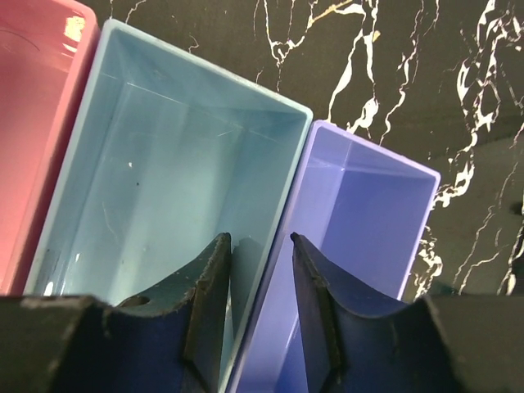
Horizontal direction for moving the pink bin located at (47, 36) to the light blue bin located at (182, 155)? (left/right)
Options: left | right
right
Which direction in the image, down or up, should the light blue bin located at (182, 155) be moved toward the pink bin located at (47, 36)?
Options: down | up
up
